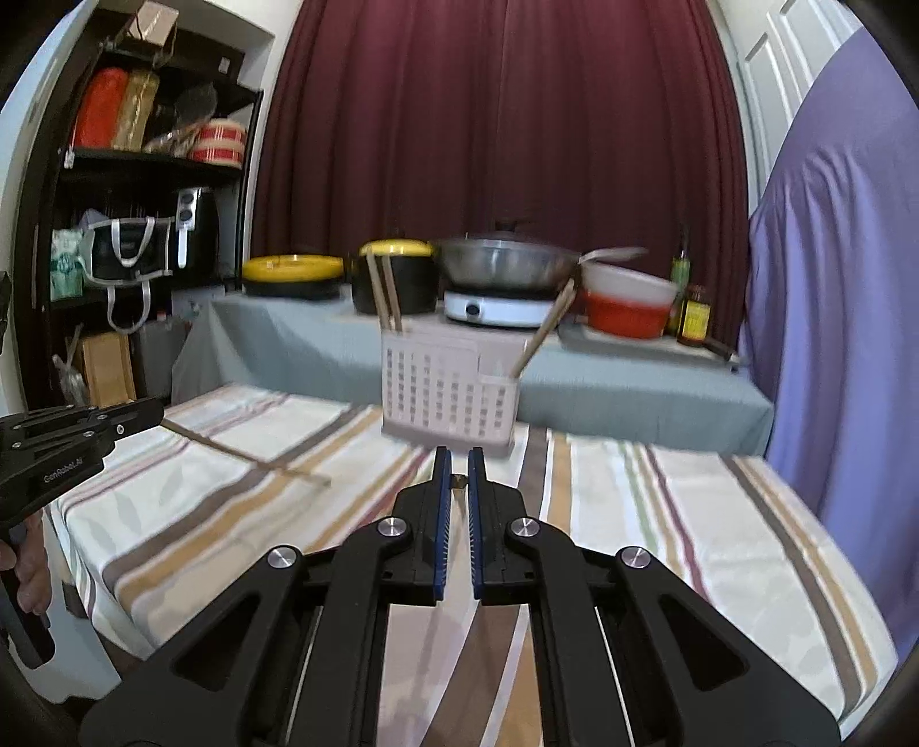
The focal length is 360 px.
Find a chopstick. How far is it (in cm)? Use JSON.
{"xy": [566, 296], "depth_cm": 33.8}
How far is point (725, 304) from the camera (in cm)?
75.2
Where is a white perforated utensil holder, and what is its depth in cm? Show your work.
Position in the image: (438, 397)
Opposite edges: (382, 388), (518, 395)
Span in the image = √((518 - 382)² + (395 - 388)²) = 136 px
Real span ≈ 18.3 cm
Depth = focal length · real span / span in the image = 360 · 18.3 / 136 = 48.4 cm
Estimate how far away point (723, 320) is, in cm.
76.6
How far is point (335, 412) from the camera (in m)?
0.550
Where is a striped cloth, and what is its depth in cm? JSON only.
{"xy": [177, 515], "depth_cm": 25.2}
